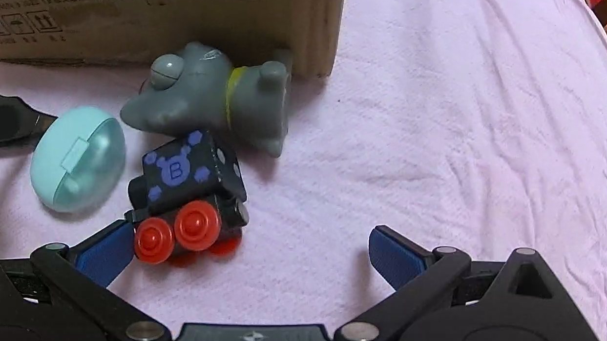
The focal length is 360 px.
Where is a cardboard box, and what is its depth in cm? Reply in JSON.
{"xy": [136, 9], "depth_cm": 16.0}
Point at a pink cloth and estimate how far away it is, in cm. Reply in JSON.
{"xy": [473, 118], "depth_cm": 17.7}
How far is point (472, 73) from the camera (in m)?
0.19
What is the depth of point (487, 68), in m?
0.19
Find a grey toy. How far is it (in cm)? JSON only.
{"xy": [193, 90], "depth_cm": 14.7}
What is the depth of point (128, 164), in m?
0.18
